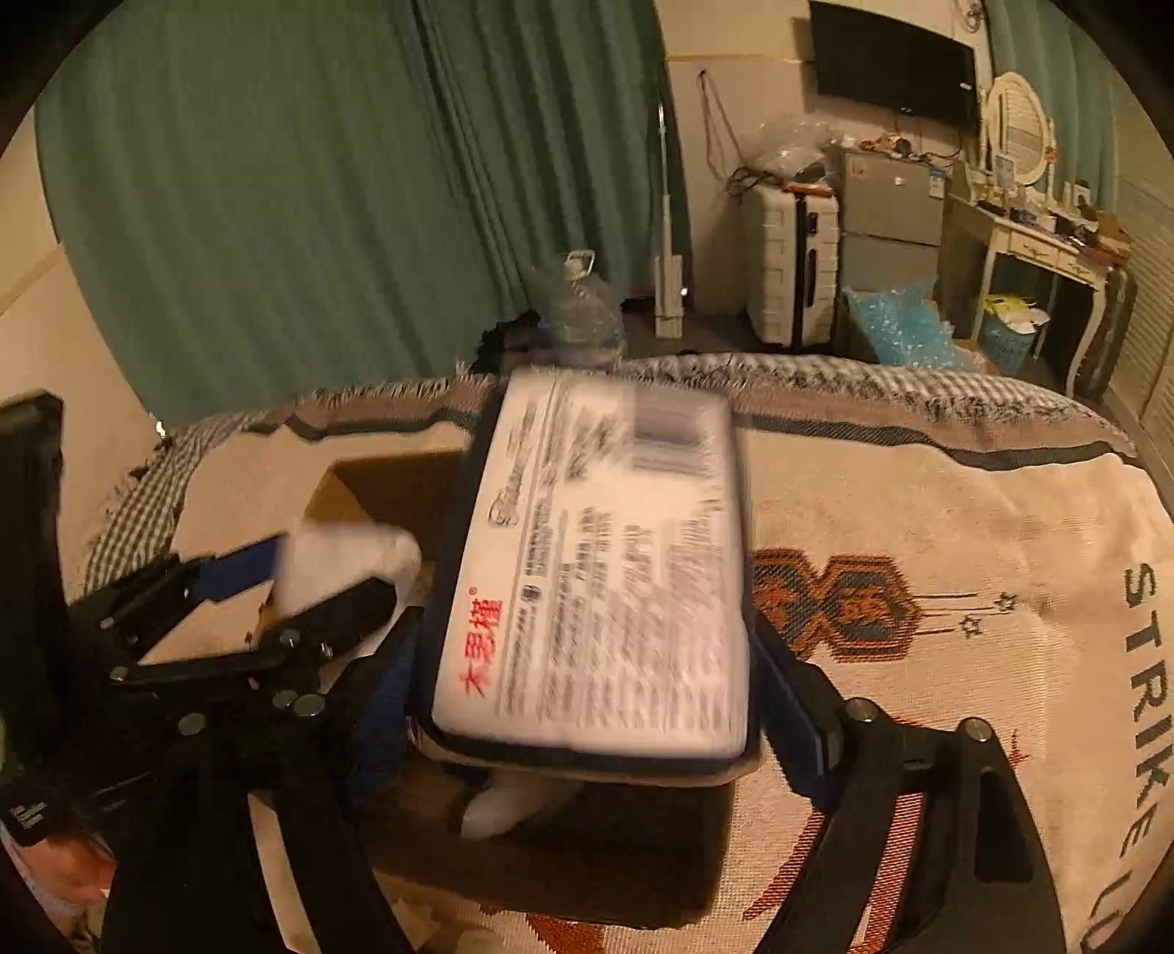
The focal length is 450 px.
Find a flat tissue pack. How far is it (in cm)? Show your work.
Pixel: (601, 573)
Endpoints: (442, 556), (745, 596)
Size in the image = sqrt((745 - 442)^2 + (596 - 556)^2) = 306 px
Actual size: about 6.6 cm
Distance = focal length * actual size / size in the image = 450 * 6.6 / 306 = 9.7 cm
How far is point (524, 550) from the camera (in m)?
0.092
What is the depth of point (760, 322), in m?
1.483
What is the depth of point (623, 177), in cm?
153.2
